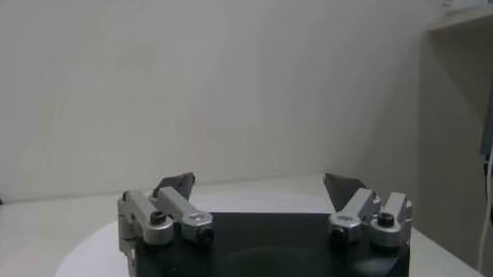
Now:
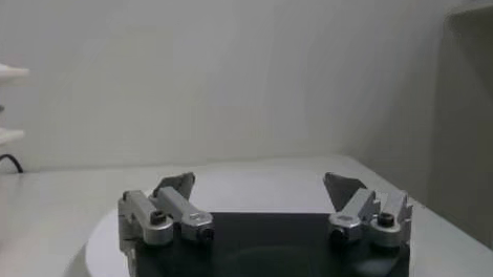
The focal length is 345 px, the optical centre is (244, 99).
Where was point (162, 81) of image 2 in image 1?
[143, 105]
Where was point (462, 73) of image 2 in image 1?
[443, 88]
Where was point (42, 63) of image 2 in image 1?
[22, 91]
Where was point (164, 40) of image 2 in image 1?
[144, 64]
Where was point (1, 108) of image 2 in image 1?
out of view
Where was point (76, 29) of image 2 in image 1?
[56, 56]
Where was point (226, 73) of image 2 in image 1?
[207, 96]
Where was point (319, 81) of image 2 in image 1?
[301, 100]
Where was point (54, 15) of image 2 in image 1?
[33, 43]
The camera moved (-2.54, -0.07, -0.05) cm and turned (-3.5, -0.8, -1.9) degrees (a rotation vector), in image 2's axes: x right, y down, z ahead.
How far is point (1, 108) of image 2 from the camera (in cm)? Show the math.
In image 1: out of view, so can't triangulate
Depth by eye ~ 36.6 cm
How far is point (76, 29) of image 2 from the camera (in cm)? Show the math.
In image 1: (56, 56)
Lens distortion: small
With the camera's turn undone = (56, 56) rotated by (3.5, 0.8, 1.9) degrees = (62, 29)
Shift in x = 62 - 76 = -14 px
Pixels from centre = 62 - 244 = -182 px
Depth = (focal length * move right - pixels from centre * move ahead) / shift = (345 * (-2.54) - (-182) * (-0.05)) / (-14) = (-876.3 - 9.1) / (-14) = -885.4 / (-14) = 63.2 cm
